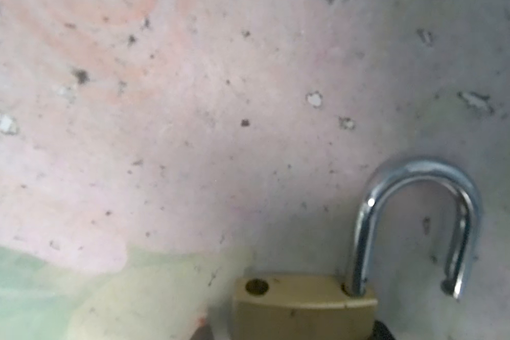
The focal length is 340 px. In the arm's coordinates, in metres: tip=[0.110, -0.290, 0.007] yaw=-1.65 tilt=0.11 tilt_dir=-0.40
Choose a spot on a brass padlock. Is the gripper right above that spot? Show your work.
Brass padlock: at (302, 318)
Spot straight below the gripper: (284, 338)
Offset right in the picture ≈ 0.004 m
Offset up in the picture ≈ 0.014 m
Picture right, in the arm's axes = (cos(yaw), sin(yaw)) = (cos(-1.65), sin(-1.65)) = (-0.079, -0.997)
Picture up, in the arm's axes = (-sin(yaw), cos(yaw)) = (0.997, -0.079)
Move = offset right * picture right + offset up * picture up = 0.004 * (-0.079, -0.997) + 0.014 * (0.997, -0.079) = (0.014, -0.005) m
Goal = tip + move = (0.110, -0.290) + (0.014, -0.005) = (0.124, -0.295) m
Distance to move = sqrt(0.014^2 + (-0.005)^2) = 0.015 m
Lined up (within 0.02 m)? 0.015 < 0.02, so yes
